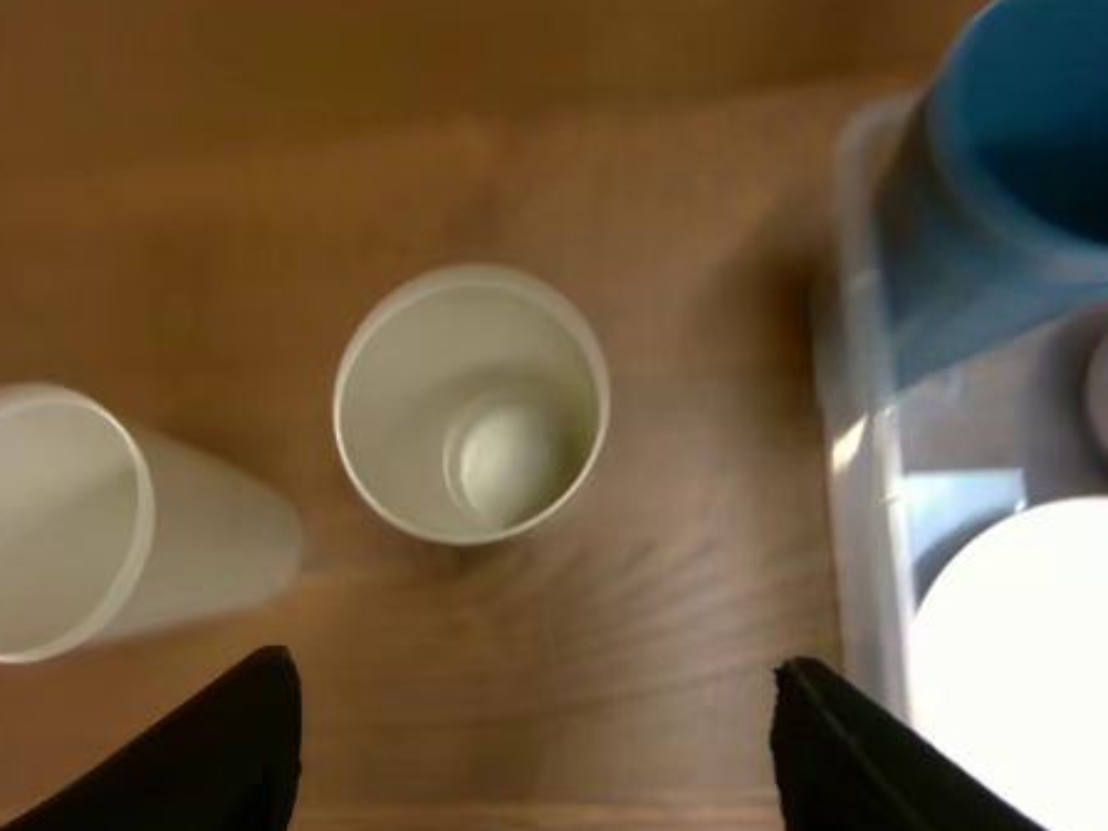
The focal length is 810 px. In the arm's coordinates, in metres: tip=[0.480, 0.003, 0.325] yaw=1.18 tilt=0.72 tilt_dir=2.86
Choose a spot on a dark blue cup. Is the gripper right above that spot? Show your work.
Dark blue cup: at (1079, 161)
Where the gripper would land: (597, 629)
Offset right in the picture: about 0.171 m
Offset up in the picture: about 0.158 m
Picture right, in the arm's axes = (cos(yaw), sin(yaw)) = (cos(1.18), sin(1.18)) = (0.381, 0.925)
Picture up, in the arm's axes = (-sin(yaw), cos(yaw)) = (-0.925, 0.381)
Move = offset right * picture right + offset up * picture up = 0.171 * (0.381, 0.925) + 0.158 * (-0.925, 0.381) = (-0.081, 0.218) m
New position = tip + move = (0.480, 0.003) + (-0.081, 0.218) = (0.399, 0.221) m
Distance to move = sqrt((-0.081)^2 + 0.218^2) = 0.233 m
Lined up (within 0.02 m)? 0.233 >= 0.02, so no
